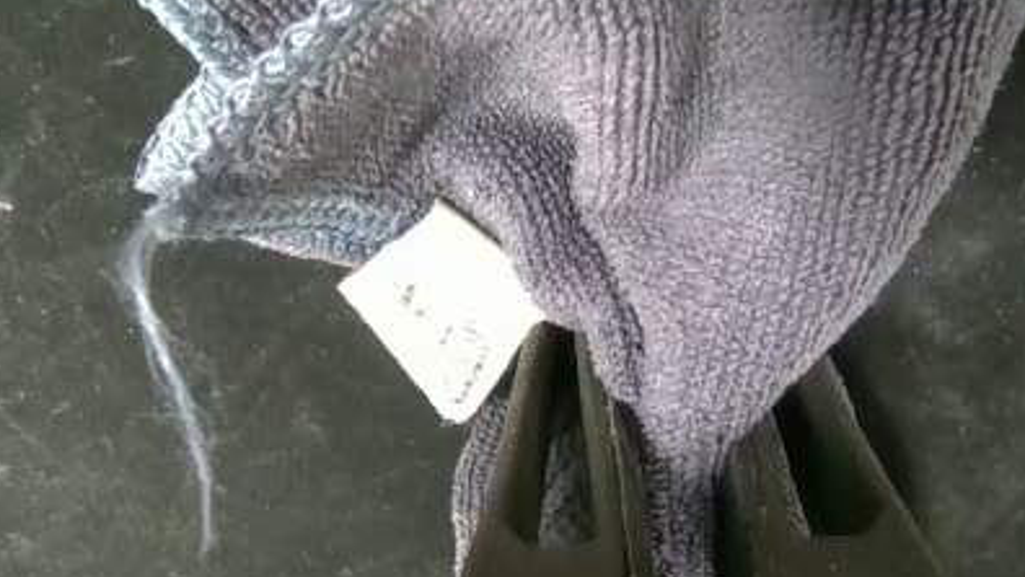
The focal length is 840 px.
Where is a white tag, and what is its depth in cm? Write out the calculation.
Pixel: (436, 296)
Edges: (396, 240), (502, 370)
Span in pixels = √((502 − 396)² + (370 − 240)²) = 168 px
Actual span ≈ 2.3 cm
Depth = focal length × actual span ÷ span in pixels = 840 × 2.3 ÷ 168 = 11.5 cm
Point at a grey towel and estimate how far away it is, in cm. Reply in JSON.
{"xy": [643, 45], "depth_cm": 8.8}
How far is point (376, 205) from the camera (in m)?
0.107
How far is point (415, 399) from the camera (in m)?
0.133
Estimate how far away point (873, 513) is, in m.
0.083
